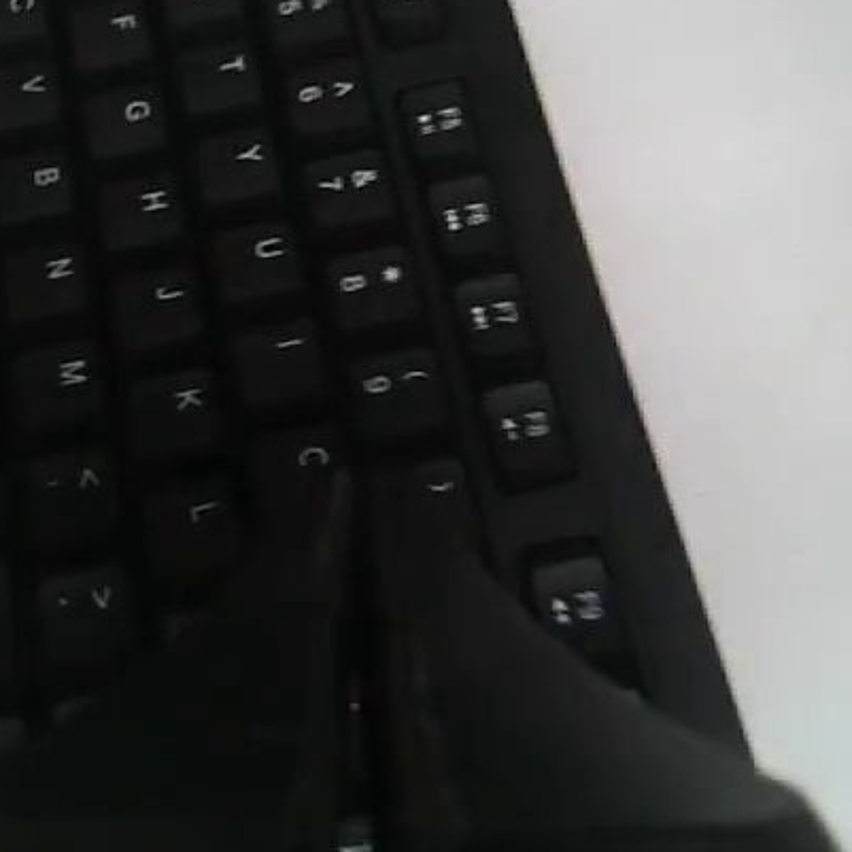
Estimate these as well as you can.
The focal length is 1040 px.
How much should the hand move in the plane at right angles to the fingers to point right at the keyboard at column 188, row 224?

29 mm to the left, then 21 mm up

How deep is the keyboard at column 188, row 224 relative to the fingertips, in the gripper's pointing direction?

approximately 82 mm

